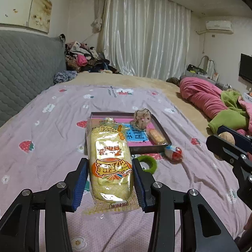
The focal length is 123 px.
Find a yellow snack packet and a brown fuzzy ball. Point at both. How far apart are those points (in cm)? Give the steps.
Yellow snack packet: at (107, 144), depth ≈ 11.5 cm
Brown fuzzy ball: at (142, 118), depth ≈ 53.2 cm
Difference across the image ≈ 15.5 cm
Depth difference = 53.2 - 11.5 = 41.7 cm
Total distance = sqrt(difference across the image^2 + depth difference^2) = sqrt(15.5^2 + 41.7^2) = 44.5 cm
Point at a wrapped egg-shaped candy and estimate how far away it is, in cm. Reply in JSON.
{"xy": [173, 152], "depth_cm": 36.6}
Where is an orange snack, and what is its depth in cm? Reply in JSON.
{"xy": [155, 135], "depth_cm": 45.4}
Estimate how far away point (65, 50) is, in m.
1.521
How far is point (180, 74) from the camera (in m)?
2.662
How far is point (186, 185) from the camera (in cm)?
28.8
